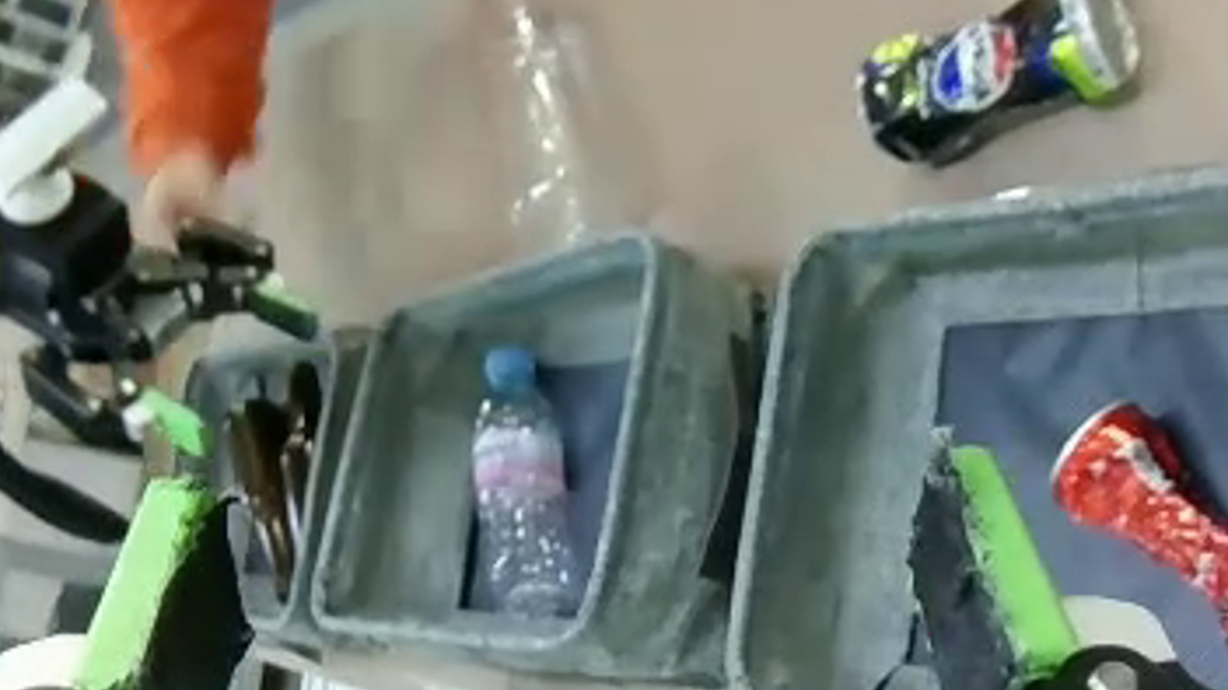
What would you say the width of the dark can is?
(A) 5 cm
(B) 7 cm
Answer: A
